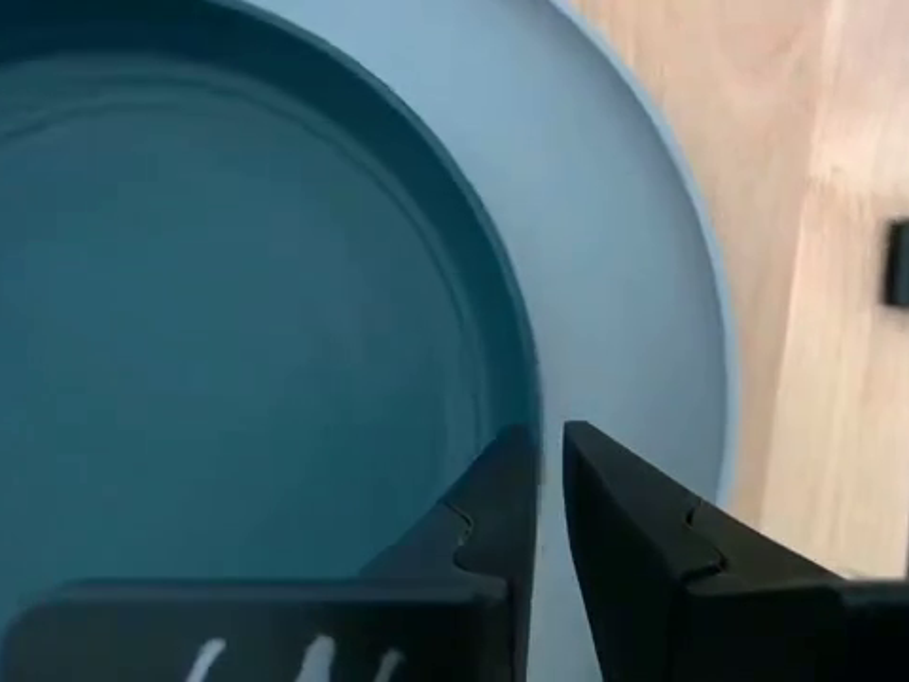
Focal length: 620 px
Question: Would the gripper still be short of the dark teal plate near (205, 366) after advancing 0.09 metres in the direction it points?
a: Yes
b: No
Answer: b

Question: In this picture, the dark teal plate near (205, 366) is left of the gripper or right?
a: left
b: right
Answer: a

